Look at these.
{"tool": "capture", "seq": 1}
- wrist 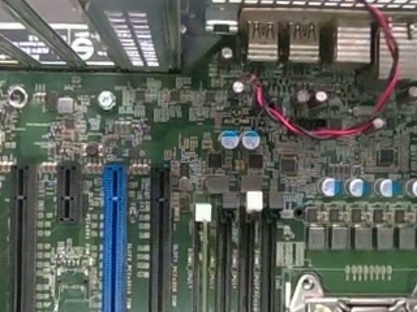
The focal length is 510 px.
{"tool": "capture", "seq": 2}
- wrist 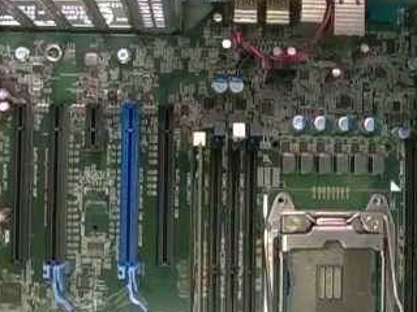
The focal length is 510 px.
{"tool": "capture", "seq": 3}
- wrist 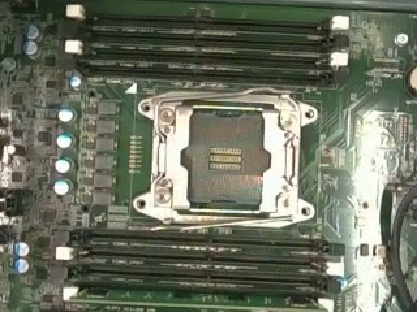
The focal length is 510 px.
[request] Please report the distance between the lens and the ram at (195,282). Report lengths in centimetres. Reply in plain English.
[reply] About 29.6 centimetres.
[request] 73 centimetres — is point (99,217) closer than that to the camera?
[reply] Yes.
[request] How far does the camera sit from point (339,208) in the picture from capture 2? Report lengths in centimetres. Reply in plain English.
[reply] Around 30.3 centimetres.
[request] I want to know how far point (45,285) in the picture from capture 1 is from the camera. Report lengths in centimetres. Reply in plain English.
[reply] It's about 23.3 centimetres away.
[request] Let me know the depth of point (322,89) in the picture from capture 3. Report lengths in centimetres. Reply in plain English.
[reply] 30.2 centimetres or so.
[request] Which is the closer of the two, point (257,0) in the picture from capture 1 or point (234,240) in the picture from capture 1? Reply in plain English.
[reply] I'd say point (257,0) in the picture from capture 1.
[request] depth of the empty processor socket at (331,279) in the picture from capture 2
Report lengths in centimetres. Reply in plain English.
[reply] 29.9 centimetres.
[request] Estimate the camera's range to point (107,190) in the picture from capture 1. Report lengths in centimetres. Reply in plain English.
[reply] 22.7 centimetres or so.
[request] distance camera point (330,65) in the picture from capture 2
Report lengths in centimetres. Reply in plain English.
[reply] Estimated at 30.4 centimetres.
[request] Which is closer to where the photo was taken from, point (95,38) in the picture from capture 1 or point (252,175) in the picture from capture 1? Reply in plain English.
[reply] Point (95,38) in the picture from capture 1, by the look of it.
